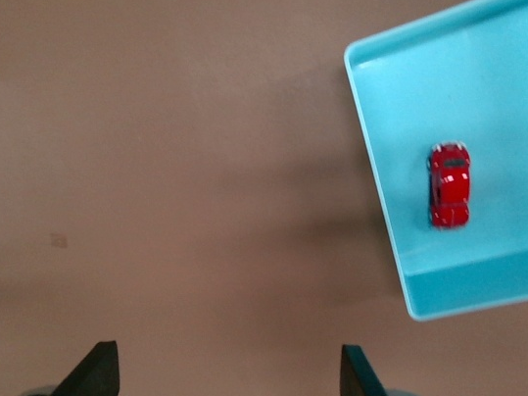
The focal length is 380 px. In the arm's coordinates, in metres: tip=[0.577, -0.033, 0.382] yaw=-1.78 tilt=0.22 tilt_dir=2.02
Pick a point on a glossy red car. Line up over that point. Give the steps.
Glossy red car: at (450, 180)
Where the gripper would land: (295, 191)
Offset right in the image ≈ 0.190 m
Offset up in the image ≈ 0.023 m
Image right, in the arm's axes = (cos(yaw), sin(yaw)) = (cos(-1.78), sin(-1.78)) = (-0.208, -0.978)
Image up, in the arm's axes = (-sin(yaw), cos(yaw)) = (0.978, -0.208)
Move = offset right × image right + offset up × image up = 0.190 × (-0.208, -0.978) + 0.023 × (0.978, -0.208) = (-0.017, -0.191) m
New position = tip + move = (0.577, -0.033) + (-0.017, -0.191) = (0.560, -0.224) m
Length of the move = √((-0.017)² + (-0.191)²) = 0.192 m
Lined up already (within 0.02 m)? 0.192 ≥ 0.02, so no
